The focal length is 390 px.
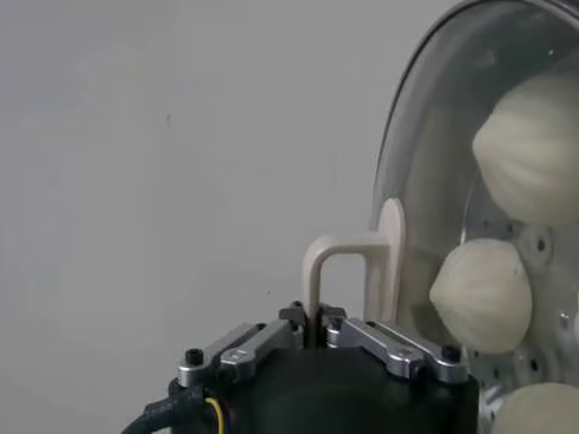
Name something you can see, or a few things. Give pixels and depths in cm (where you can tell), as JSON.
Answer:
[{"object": "steamed baozi", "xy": [552, 142], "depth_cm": 18.0}, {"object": "perforated tray", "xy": [552, 249], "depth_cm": 22.5}, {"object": "round glass lid", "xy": [440, 153]}]

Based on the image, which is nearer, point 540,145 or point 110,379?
point 540,145

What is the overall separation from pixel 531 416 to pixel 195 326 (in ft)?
1.383

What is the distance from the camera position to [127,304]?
520 millimetres

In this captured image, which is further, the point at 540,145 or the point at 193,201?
the point at 193,201

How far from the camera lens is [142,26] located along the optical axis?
487mm

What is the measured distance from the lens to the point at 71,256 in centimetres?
51.5

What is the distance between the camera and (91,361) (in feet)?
1.727

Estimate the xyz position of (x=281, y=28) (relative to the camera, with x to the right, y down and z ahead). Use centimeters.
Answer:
(-1.0, -23.8, 49.1)

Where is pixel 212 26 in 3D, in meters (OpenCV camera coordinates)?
(-0.097, -0.240, 0.489)

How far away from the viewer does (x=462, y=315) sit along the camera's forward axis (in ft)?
0.830

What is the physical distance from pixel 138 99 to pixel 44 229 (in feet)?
0.701

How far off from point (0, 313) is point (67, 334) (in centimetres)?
9.5

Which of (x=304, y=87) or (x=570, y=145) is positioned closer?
(x=570, y=145)

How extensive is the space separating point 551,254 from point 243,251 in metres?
0.363

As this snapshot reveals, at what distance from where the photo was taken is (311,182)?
20.15 inches

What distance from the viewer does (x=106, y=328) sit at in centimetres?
52.3

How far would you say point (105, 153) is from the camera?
0.503m
